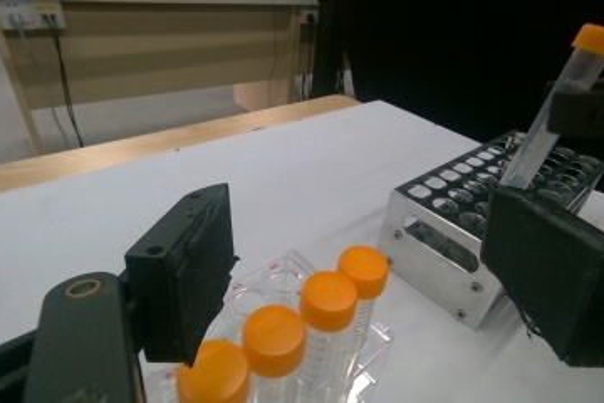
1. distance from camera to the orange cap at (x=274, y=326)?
11.7cm
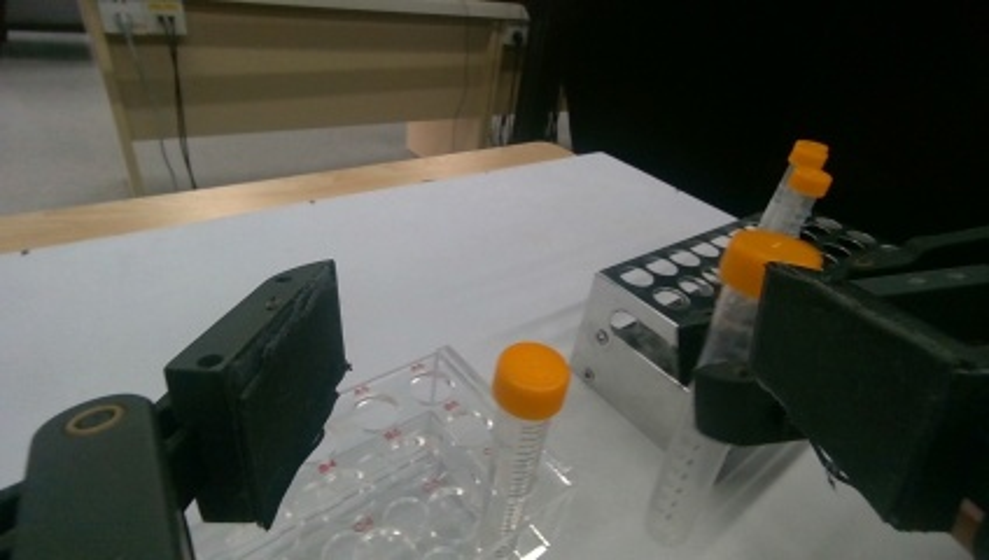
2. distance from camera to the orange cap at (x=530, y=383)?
13.6cm
